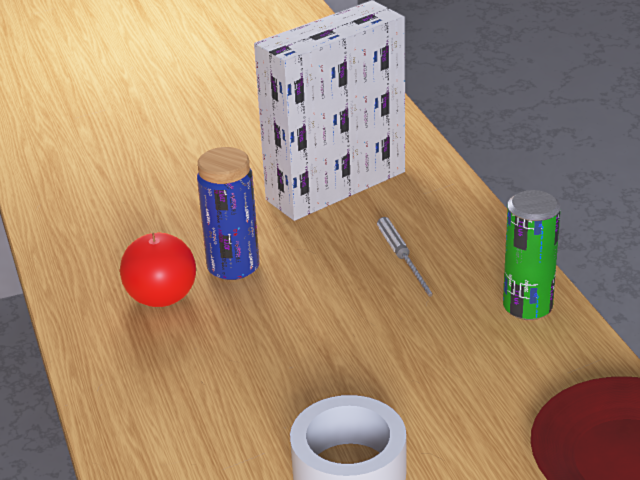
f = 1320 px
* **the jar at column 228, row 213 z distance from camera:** 1.41 m.
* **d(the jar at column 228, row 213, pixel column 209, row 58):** 0.56 m.
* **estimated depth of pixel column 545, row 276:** 1.35 m.
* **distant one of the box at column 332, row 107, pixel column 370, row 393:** The box at column 332, row 107.
